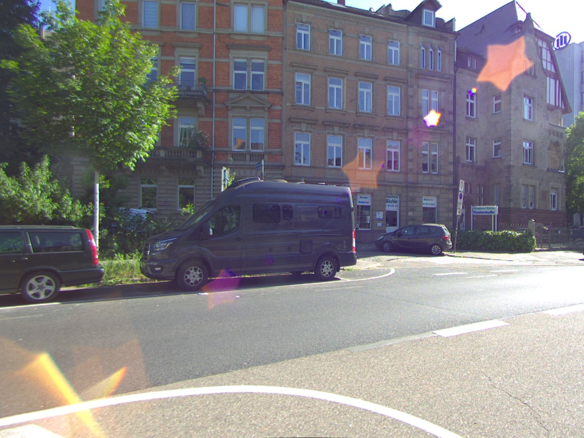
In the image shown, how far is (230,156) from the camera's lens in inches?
934

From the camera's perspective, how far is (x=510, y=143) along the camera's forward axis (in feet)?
91.5

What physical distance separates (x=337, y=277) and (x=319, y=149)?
15058 millimetres

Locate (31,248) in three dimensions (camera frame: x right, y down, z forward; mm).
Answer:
(-5778, 623, 8299)

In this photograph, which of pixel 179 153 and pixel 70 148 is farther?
pixel 179 153

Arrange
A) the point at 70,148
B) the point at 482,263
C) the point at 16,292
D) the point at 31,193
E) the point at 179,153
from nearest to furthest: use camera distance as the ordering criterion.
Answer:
the point at 16,292
the point at 70,148
the point at 31,193
the point at 482,263
the point at 179,153

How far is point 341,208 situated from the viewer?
414 inches

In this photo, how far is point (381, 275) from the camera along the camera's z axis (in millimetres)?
11262

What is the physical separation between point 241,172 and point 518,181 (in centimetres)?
2221

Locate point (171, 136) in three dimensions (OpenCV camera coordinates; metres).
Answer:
(-7.70, -5.08, 23.59)

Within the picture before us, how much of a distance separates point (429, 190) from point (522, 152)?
971cm

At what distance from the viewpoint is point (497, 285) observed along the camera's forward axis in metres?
9.57

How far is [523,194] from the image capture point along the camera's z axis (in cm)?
2891

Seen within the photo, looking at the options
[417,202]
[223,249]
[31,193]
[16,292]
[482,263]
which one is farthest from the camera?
[417,202]

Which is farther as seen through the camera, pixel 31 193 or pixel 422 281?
pixel 31 193

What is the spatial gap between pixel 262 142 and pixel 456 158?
598 inches

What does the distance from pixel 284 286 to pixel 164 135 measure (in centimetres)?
1778

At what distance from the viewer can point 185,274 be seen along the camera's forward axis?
331 inches

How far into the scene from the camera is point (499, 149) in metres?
28.2

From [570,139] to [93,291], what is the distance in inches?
1863

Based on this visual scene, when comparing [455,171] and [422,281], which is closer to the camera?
[422,281]

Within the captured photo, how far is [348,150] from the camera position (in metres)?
25.2

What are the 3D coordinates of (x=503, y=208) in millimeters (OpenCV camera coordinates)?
(16859, -779, 27807)
